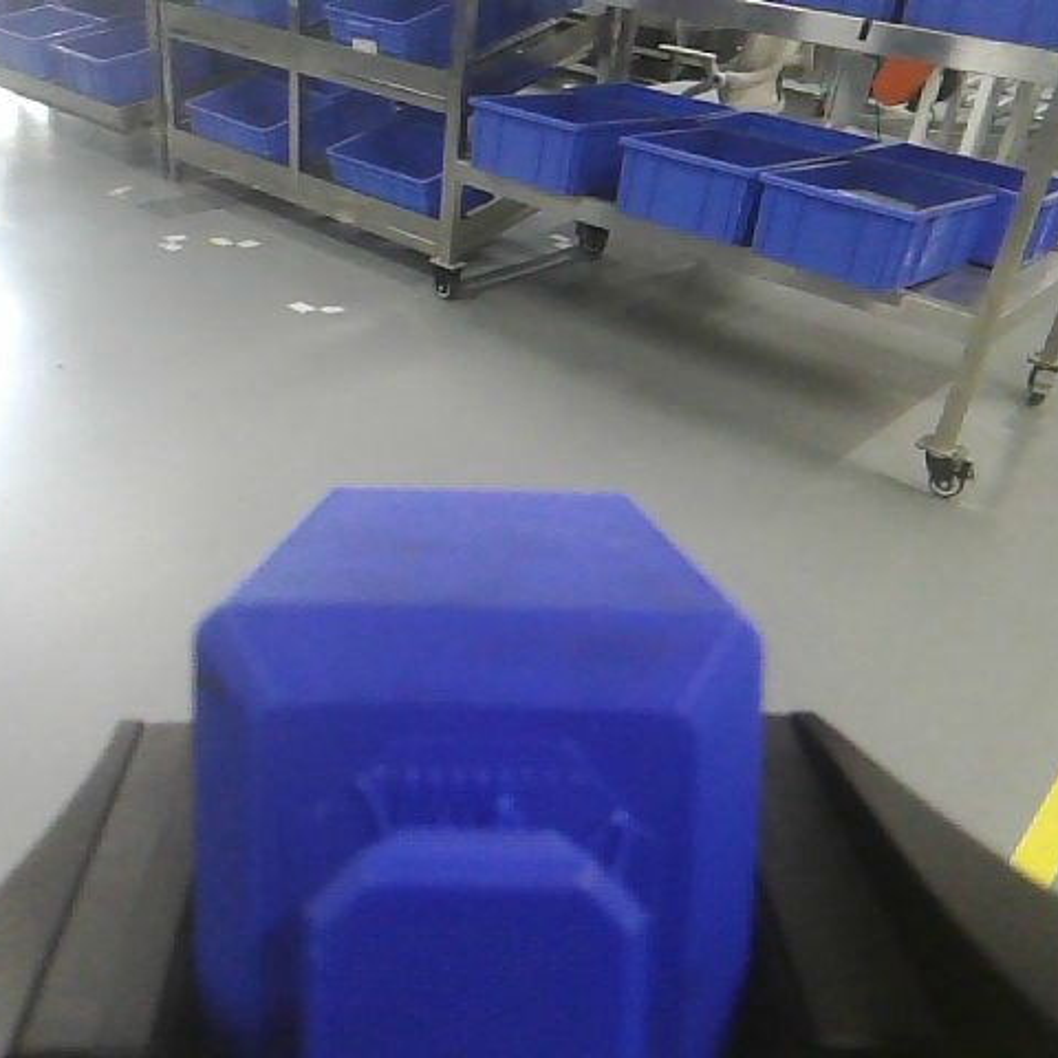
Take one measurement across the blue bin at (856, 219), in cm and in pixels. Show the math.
True span ≈ 46.9 cm
Edges: (763, 195), (972, 249)
Span in the image = sqrt((972 - 763)^2 + (249 - 195)^2) = 216 px
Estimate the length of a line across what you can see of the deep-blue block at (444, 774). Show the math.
True span ≈ 4.2 cm
Edges: (196, 772), (758, 777)
Span in the image = sqrt((758 - 196)^2 + (777 - 772)^2) = 562 px
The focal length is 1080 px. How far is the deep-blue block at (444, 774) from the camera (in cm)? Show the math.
Distance from the camera = focal length * true span / span in the image = 1080 * 4.2 / 562 = 8.1 cm
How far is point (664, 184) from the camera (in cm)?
241.5
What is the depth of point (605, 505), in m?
0.12
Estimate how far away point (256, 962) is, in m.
0.07
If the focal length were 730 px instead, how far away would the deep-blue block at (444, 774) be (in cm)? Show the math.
Distance from the camera = focal length * true span / span in the image = 730 * 4.2 / 562 = 5.5 cm
